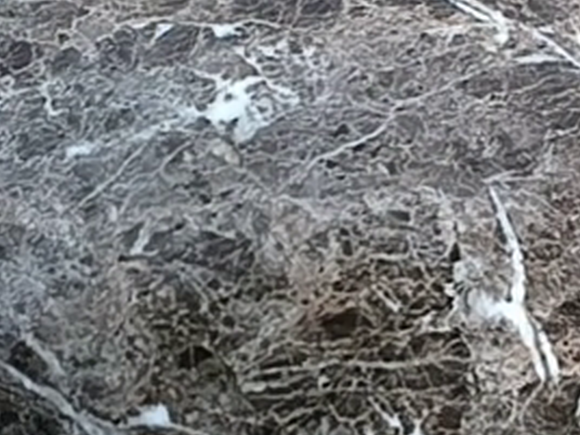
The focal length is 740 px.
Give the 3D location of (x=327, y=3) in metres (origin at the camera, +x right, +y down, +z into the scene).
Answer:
(0.016, -0.085, 0.289)

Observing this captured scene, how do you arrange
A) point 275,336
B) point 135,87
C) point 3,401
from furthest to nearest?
point 135,87 → point 275,336 → point 3,401

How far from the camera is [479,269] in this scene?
0.246 metres

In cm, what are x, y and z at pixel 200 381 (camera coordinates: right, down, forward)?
(-2.6, 4.8, 21.4)

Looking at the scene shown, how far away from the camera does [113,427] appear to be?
204 millimetres

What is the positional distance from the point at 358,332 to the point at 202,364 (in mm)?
50

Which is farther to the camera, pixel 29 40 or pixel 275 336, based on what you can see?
pixel 29 40

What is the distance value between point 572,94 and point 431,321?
0.405 ft

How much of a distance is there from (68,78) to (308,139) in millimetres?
88

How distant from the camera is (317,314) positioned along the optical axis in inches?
9.02

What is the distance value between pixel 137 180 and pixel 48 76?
5.5 centimetres

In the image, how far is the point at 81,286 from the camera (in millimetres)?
221

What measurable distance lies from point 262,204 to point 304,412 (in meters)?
0.069

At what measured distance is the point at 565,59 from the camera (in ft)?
0.979

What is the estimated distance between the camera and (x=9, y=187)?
23.3cm

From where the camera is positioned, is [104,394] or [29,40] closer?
[104,394]

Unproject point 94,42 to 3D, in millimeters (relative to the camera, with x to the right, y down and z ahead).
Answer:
(-71, -66, 264)

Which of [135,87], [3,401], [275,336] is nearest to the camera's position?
[3,401]

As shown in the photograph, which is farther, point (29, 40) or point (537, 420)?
point (29, 40)

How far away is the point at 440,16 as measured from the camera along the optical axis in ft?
0.972

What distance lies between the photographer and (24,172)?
9.31 inches

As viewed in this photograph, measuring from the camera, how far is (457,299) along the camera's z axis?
239 mm

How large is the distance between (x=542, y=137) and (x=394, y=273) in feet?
0.291
